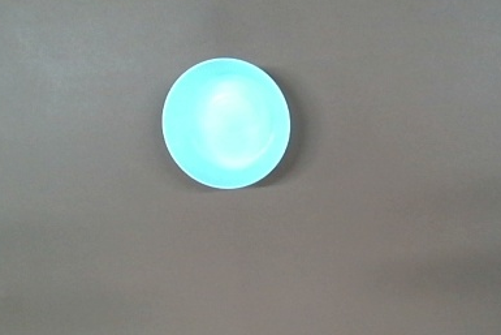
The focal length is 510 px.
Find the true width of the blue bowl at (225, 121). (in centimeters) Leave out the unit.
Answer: 11.9
